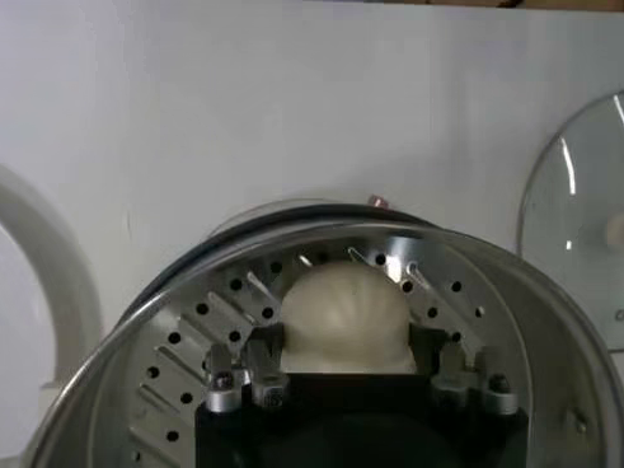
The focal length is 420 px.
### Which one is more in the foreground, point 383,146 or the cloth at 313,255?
Not in view.

### How far into the scene is point 470,31, counting from the camera? A rough figure will do. Don't use digits.
Thirty-eight centimetres.

### Is a perforated tray visible? Write 1 for yes and 0 for no.
1

